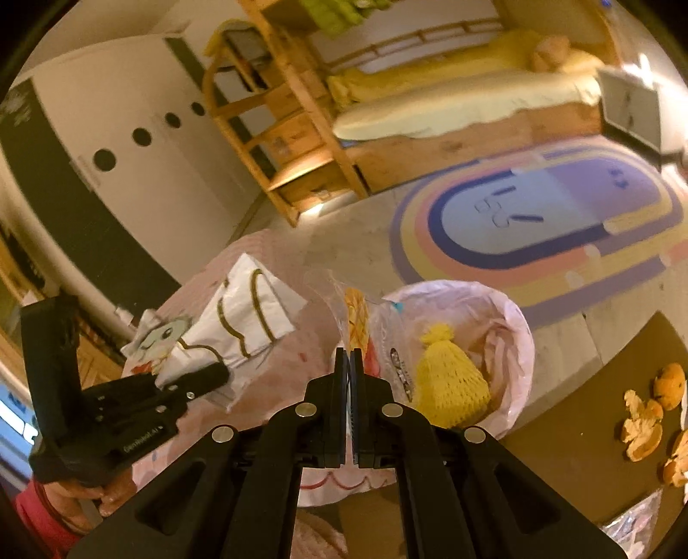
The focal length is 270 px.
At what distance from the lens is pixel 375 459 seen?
0.067 m

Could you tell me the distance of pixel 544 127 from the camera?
849 millimetres

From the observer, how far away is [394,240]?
0.985m

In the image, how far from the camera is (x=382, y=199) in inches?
48.46

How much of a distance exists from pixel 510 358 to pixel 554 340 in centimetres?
34.1

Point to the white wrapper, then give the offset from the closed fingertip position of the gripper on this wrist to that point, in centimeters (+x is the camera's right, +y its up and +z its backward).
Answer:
(245, 318), offset (-7.4, 1.8, -4.8)

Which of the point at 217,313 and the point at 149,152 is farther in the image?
the point at 149,152

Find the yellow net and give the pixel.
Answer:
(447, 379)

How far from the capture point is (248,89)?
5.620 feet

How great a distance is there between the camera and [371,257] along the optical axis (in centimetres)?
98.0

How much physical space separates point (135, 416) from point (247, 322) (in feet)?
0.341

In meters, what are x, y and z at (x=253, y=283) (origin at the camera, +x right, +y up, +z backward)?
(-0.067, 0.006, -0.177)

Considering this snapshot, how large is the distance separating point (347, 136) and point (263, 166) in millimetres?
1705

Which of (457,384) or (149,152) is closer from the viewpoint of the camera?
(457,384)

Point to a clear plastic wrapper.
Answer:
[357, 310]

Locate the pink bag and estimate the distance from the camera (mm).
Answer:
[512,310], 299 mm

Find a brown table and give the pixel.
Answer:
(572,400)

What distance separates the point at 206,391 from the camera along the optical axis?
0.529 ft

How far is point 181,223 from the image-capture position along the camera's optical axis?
1422 millimetres

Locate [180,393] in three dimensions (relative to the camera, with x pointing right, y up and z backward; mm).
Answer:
(-112, -67, -142)

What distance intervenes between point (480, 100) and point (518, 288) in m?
0.897

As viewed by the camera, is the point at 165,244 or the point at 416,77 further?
the point at 416,77
